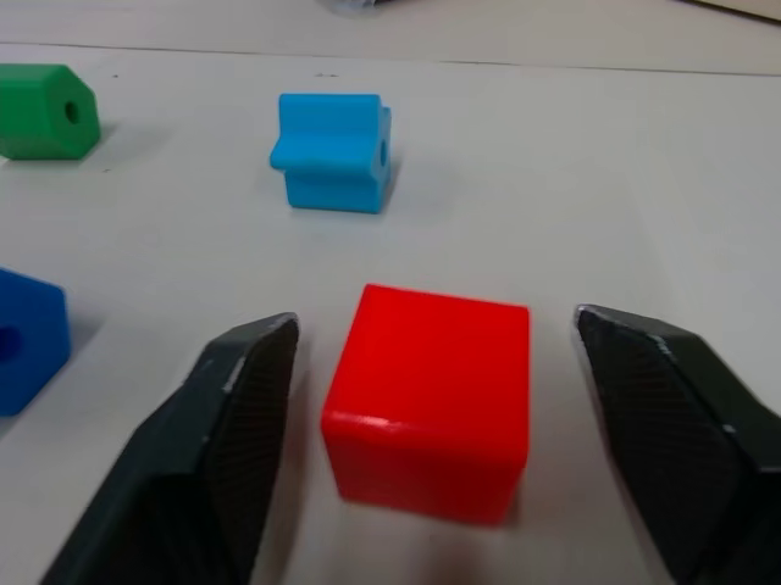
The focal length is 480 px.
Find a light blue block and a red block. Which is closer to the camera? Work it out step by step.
Light blue block: pixel (332, 151), depth ≈ 12.9 cm
Red block: pixel (424, 423), depth ≈ 6.9 cm
Depths: 6.9 < 12.9
Answer: red block
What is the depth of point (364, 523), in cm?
8.3
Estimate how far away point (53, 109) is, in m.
0.154
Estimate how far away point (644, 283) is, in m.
0.119
